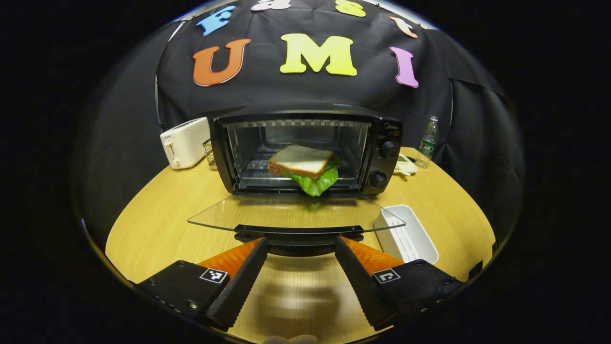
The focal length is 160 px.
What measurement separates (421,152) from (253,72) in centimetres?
70.5

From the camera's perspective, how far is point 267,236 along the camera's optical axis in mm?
141

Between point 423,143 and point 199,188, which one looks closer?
point 199,188

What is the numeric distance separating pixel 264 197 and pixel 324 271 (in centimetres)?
18.7

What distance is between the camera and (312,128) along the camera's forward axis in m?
0.42

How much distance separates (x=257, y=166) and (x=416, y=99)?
78.4 centimetres

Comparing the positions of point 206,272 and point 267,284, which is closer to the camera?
point 206,272

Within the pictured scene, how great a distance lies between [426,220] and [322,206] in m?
0.23

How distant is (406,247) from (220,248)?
0.989 feet

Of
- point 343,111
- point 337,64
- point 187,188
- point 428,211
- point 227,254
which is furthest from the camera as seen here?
point 337,64

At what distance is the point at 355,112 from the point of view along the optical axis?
0.674 feet

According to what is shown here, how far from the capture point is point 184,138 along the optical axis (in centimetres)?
33.7

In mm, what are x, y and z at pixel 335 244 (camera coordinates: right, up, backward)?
(32, -78, -134)

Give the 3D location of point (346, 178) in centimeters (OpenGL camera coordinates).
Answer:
(8.1, -0.7, -27.9)

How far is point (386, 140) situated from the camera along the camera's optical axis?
0.692 ft

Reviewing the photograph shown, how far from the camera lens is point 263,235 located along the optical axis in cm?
14.1

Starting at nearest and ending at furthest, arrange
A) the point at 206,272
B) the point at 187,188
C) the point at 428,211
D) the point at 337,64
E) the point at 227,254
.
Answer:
1. the point at 206,272
2. the point at 227,254
3. the point at 428,211
4. the point at 187,188
5. the point at 337,64

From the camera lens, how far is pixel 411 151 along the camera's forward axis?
1.705 feet

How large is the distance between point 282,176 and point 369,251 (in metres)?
0.22

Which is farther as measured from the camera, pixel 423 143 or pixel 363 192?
pixel 423 143

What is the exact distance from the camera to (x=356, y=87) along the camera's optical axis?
0.50m

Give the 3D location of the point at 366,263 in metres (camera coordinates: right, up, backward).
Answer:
(0.045, -0.073, -0.086)

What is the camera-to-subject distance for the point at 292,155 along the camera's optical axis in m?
0.28
